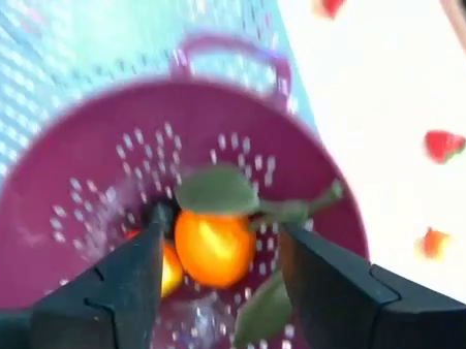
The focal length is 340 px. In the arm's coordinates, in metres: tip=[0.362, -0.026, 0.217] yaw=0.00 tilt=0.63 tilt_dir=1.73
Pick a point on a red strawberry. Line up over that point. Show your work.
Red strawberry: at (444, 144)
Where the gripper would land: (232, 252)
Gap right in the image ~ 0.200 m
Gap up in the image ~ 0.109 m
Image right, in the arm's axes = (cos(yaw), sin(yaw)) = (cos(0.00), sin(0.00)) = (1.000, 0.000)
Image up, in the arm's axes = (-sin(yaw), cos(yaw)) = (0.000, 1.000)
Move = gap right * image right + gap up * image up = 0.200 * (1.000, 0.000) + 0.109 * (0.000, 1.000) = (0.200, 0.109) m
Goal = tip + move = (0.362, -0.026) + (0.200, 0.109) = (0.562, 0.083) m
Distance to move = sqrt(0.200**2 + 0.109**2) = 0.228 m
Lined up before the move (within 0.02 m)? 0.228 >= 0.02, so no
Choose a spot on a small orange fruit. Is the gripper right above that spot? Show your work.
Small orange fruit: at (215, 239)
Where the gripper would land: (232, 252)
Gap right in the image ~ -0.008 m
Gap up in the image ~ 0.006 m
Image right, in the arm's axes = (cos(yaw), sin(yaw)) = (cos(0.00), sin(0.00)) = (1.000, 0.000)
Image up, in the arm's axes = (-sin(yaw), cos(yaw)) = (0.000, 1.000)
Move = gap right * image right + gap up * image up = -0.008 * (1.000, 0.000) + 0.006 * (0.000, 1.000) = (-0.008, 0.006) m
Goal = tip + move = (0.362, -0.026) + (-0.008, 0.006) = (0.354, -0.020) m
Distance to move = sqrt((-0.008)**2 + 0.006**2) = 0.010 m
Lined up (within 0.02 m)? 0.010 < 0.02, so yes
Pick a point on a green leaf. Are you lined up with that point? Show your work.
Green leaf: at (215, 191)
Where the gripper would land: (232, 252)
Gap right in the image ~ -0.007 m
Gap up in the image ~ 0.029 m
Image right, in the arm's axes = (cos(yaw), sin(yaw)) = (cos(0.00), sin(0.00)) = (1.000, 0.000)
Image up, in the arm's axes = (-sin(yaw), cos(yaw)) = (0.000, 1.000)
Move = gap right * image right + gap up * image up = -0.007 * (1.000, 0.000) + 0.029 * (0.000, 1.000) = (-0.007, 0.029) m
Goal = tip + move = (0.362, -0.026) + (-0.007, 0.029) = (0.355, 0.003) m
Distance to move = sqrt((-0.007)**2 + 0.029**2) = 0.030 m
Lined up (within 0.02 m)? 0.030 >= 0.02, so no
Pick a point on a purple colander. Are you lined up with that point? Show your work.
Purple colander: at (68, 217)
Where the gripper would land: (232, 252)
Gap right in the image ~ -0.081 m
Gap up in the image ~ 0.018 m
Image right, in the arm's axes = (cos(yaw), sin(yaw)) = (cos(0.00), sin(0.00)) = (1.000, 0.000)
Image up, in the arm's axes = (-sin(yaw), cos(yaw)) = (0.000, 1.000)
Move = gap right * image right + gap up * image up = -0.081 * (1.000, 0.000) + 0.018 * (0.000, 1.000) = (-0.081, 0.018) m
Goal = tip + move = (0.362, -0.026) + (-0.081, 0.018) = (0.281, -0.008) m
Distance to move = sqrt((-0.081)**2 + 0.018**2) = 0.083 m
Lined up (within 0.02 m)? 0.083 >= 0.02, so no
